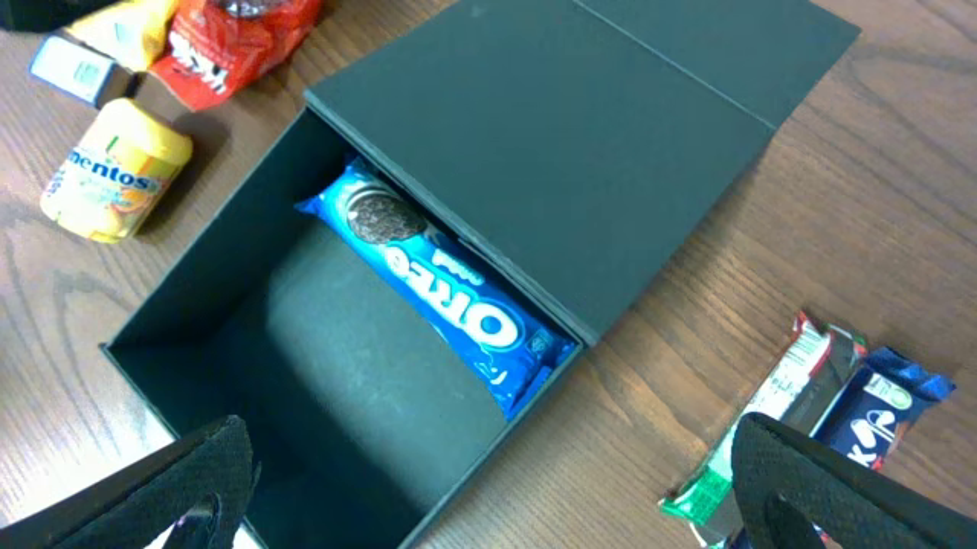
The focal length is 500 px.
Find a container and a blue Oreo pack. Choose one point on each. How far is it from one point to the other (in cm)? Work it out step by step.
Container: at (127, 159), depth: about 32.4 cm
Blue Oreo pack: at (510, 348), depth: about 26.8 cm
Difference in the image plane: about 27.5 cm
Depth difference = 32.4 - 26.8 = 5.6 cm
Straight-line distance = sqrt(difference in the image plane^2 + depth difference^2) = sqrt(27.5^2 + 5.6^2) = 28.1 cm
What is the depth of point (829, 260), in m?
0.276
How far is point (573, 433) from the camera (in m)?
0.292
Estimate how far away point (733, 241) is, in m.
0.288
